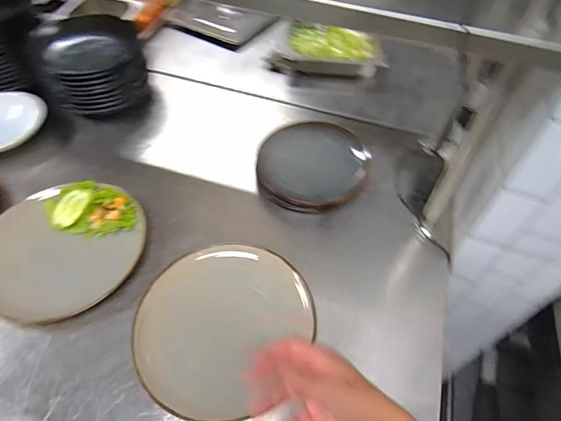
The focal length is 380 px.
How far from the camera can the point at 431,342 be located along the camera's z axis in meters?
0.588

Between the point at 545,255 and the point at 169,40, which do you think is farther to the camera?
the point at 169,40

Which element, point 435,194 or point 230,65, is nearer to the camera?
point 435,194

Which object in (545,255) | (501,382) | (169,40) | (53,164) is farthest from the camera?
(501,382)

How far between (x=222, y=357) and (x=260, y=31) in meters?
0.937

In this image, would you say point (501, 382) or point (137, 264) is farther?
point (501, 382)

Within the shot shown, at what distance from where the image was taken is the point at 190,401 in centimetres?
53.7

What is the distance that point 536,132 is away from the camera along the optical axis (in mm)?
467

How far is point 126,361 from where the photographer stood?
57.5 cm

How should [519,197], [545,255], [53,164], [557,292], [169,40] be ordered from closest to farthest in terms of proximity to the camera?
[519,197]
[545,255]
[557,292]
[53,164]
[169,40]

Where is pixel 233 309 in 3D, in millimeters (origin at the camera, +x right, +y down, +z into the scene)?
(-74, 155, 618)

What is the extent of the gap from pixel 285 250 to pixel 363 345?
0.680 feet

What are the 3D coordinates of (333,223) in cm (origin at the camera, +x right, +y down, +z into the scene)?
(10.1, 2.3, 73.0)

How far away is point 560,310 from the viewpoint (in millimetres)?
636

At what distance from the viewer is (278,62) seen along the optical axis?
102.4 cm

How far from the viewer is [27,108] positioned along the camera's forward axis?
815 millimetres

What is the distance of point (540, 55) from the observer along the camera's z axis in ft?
1.354

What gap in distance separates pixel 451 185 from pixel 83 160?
0.750 m

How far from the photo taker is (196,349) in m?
0.583

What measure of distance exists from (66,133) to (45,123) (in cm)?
4.4

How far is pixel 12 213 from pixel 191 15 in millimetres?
791

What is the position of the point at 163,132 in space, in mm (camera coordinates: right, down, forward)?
(-294, -200, 969)

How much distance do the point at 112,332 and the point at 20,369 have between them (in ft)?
0.397
